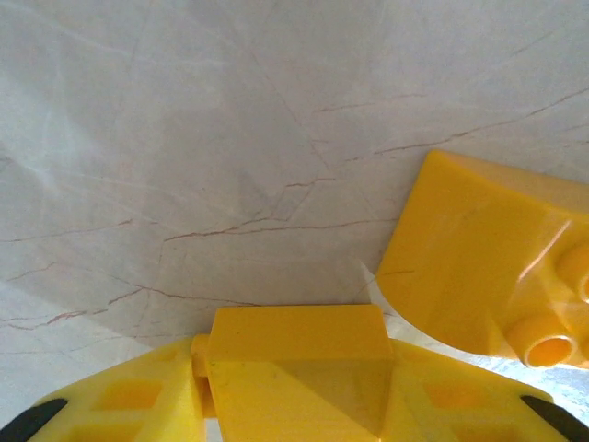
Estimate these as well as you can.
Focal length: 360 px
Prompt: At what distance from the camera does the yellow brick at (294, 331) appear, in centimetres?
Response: The depth is 8 cm.

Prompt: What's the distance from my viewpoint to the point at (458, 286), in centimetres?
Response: 7 cm.

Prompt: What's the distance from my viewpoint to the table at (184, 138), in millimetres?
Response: 65 mm from the camera.

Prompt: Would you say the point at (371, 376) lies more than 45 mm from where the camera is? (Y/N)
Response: Y

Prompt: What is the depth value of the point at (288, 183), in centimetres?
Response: I'd say 7 cm.

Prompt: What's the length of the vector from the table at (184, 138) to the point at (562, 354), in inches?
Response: 3 in

